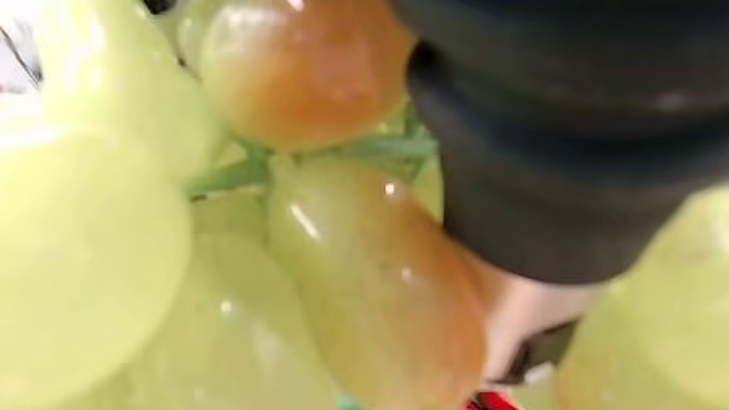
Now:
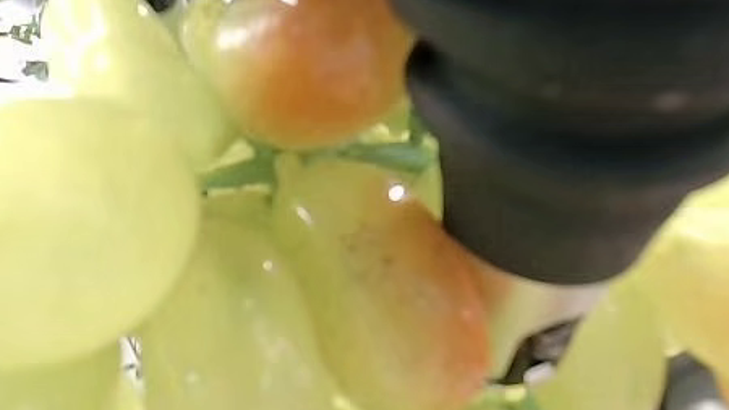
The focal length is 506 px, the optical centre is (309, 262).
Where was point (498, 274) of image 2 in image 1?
moved
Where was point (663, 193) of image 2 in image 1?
on the gripper
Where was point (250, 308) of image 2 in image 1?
moved
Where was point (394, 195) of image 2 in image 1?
moved
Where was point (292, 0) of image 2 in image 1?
moved
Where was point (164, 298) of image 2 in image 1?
moved
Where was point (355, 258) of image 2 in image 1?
moved
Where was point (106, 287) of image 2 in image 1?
moved
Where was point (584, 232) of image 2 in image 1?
on the gripper
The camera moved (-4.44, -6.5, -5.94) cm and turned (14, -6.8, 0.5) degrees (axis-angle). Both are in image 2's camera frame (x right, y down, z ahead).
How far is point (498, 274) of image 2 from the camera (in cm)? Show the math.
Same point in image 1: it moved, so can't triangulate
Estimated depth ≈ 7.7 cm
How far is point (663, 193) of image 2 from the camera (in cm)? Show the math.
Same point in image 1: it moves with the camera, so can't triangulate
Estimated depth ≈ 6.0 cm
